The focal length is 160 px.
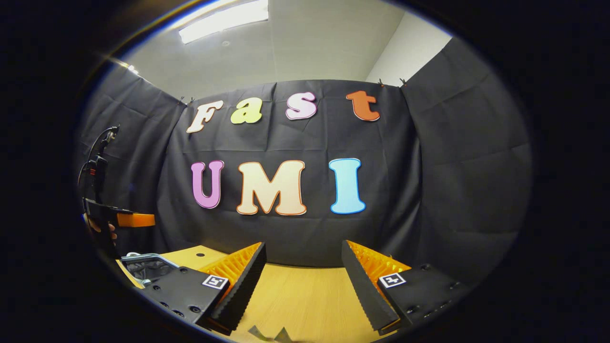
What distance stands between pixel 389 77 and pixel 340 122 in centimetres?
104.6

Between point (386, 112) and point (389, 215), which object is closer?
point (389, 215)

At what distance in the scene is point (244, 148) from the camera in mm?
784

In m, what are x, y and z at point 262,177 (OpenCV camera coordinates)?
(-0.212, 0.013, 0.746)

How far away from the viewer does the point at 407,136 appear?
2.381ft

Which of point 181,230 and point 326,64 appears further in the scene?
point 326,64

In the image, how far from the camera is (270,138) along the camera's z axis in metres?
0.805

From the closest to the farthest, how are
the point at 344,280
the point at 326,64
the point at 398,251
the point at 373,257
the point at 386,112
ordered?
the point at 373,257 → the point at 344,280 → the point at 398,251 → the point at 386,112 → the point at 326,64

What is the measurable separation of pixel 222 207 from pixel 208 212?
11.3 centimetres

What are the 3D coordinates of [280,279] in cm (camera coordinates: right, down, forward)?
(-10.8, 53.7, 53.0)

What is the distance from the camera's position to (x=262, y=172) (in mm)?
751

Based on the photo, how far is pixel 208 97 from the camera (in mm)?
951

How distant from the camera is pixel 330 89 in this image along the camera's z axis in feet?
2.800

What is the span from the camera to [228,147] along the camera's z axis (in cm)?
79.0

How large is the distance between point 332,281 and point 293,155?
0.731 meters

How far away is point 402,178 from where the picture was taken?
0.698 m

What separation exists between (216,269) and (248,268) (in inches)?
1.05

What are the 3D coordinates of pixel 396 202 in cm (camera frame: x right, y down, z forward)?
(48.3, 16.4, 68.7)

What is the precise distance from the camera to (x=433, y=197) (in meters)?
0.579

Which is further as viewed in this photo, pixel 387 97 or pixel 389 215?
pixel 387 97

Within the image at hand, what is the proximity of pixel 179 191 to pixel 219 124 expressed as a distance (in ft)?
1.908

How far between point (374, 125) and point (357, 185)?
418 millimetres

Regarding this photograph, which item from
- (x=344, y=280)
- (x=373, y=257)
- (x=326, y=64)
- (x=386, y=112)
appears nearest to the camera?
(x=373, y=257)
